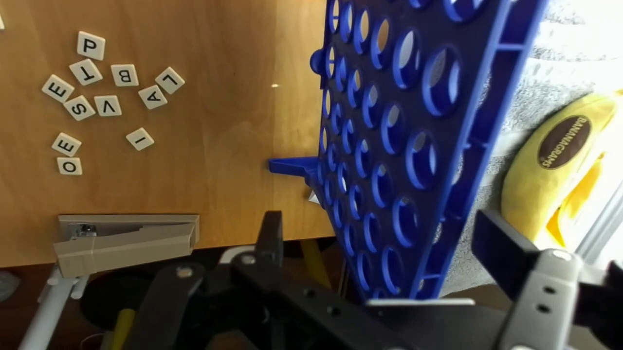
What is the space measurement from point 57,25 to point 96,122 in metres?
0.085

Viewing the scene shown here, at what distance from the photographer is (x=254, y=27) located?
1.051 feet

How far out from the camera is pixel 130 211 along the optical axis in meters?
0.394

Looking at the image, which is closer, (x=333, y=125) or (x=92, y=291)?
(x=333, y=125)

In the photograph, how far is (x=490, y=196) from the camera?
37.8 centimetres

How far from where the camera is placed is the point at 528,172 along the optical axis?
1.127 feet

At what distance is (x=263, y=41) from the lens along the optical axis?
328mm

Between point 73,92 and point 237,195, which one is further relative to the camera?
point 237,195

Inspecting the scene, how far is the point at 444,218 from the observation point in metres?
0.156

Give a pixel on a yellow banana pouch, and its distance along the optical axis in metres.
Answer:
[549,160], 0.329 metres

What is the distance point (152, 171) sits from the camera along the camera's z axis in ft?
1.228

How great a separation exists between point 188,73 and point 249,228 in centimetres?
20.3

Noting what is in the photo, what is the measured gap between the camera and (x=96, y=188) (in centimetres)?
37.0

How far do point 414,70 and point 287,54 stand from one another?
19.6cm

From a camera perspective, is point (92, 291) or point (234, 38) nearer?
point (234, 38)

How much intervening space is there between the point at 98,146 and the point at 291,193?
20.7 cm

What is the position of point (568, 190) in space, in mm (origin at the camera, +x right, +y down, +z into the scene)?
(240, 12, 337)

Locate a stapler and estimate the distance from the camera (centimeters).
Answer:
[126,242], 36.5 centimeters

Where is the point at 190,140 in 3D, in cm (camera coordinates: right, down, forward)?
(-12.7, -3.8, 36.5)
